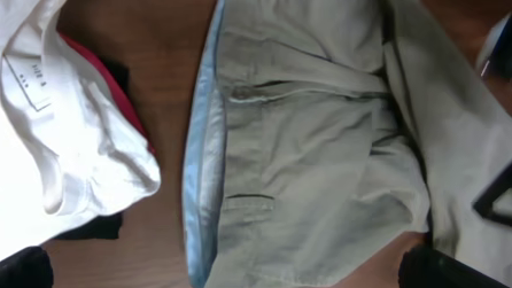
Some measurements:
<question>What is the distance between the camera and the grey-green fabric near (x=351, y=87)?</question>
<answer>The camera's distance to the grey-green fabric near (x=351, y=87) comes out to 43.8cm.</answer>
<question>Please estimate how far the white garment near (x=4, y=155) lies ahead of the gripper tips along its pointing axis.</question>
<answer>The axial distance from the jaws to the white garment near (x=4, y=155) is 15.8cm.</answer>
<question>Is the white garment near (x=4, y=155) to the gripper's left or to its right?</question>
<answer>Relative to my fingers, the white garment near (x=4, y=155) is on my left.</answer>
<question>Does the grey-green fabric near (x=351, y=87) appear on the left or right relative to the tool tip?</question>
<answer>To bring the tool in line with the grey-green fabric near (x=351, y=87), nudge it right.</answer>
